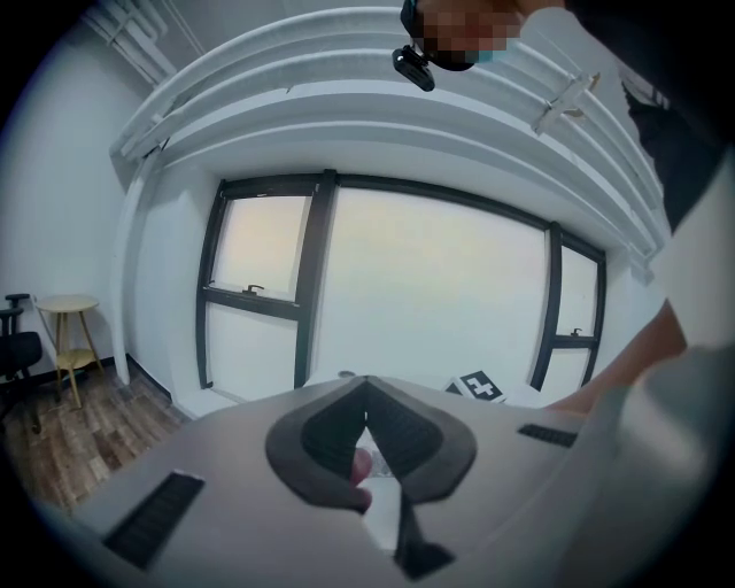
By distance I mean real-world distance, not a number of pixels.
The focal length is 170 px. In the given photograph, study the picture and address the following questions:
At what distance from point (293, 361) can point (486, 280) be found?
1309 millimetres

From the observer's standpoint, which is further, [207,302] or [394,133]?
[207,302]

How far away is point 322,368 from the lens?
101.4 centimetres

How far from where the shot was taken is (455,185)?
87.6 cm

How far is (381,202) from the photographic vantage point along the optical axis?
978mm

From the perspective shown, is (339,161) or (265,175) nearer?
(339,161)

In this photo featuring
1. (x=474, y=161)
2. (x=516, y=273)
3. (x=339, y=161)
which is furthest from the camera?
(x=516, y=273)

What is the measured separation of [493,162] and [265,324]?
159.0 cm

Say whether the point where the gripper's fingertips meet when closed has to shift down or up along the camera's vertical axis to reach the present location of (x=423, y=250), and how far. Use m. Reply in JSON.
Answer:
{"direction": "up", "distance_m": 0.302}

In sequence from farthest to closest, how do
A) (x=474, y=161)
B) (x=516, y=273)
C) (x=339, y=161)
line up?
(x=516, y=273) → (x=339, y=161) → (x=474, y=161)

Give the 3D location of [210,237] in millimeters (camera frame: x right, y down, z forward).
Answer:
(-1137, -413, 982)

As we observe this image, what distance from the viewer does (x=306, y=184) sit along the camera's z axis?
95.0cm

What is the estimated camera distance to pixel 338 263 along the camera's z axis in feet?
3.272

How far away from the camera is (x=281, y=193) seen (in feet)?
3.172

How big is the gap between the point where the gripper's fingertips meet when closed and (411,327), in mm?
919

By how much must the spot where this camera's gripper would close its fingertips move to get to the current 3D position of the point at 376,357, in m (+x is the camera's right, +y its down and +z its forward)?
(0.053, 0.332, 0.883)

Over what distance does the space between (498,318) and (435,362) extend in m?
0.502

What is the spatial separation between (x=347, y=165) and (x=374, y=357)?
3.749 ft

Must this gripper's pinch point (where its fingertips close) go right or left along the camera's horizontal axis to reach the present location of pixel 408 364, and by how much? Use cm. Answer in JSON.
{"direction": "right", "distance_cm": 24.8}

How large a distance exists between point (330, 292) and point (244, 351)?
2.502ft

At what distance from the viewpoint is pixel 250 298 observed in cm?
99.1

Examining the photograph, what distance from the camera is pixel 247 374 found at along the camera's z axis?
1.030 m

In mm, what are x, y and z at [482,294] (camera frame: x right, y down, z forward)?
(725, 8, 951)

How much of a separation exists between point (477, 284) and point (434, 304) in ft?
1.005

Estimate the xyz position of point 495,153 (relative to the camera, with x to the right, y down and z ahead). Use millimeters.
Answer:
(681, -737, 627)

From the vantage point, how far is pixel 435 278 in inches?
38.05
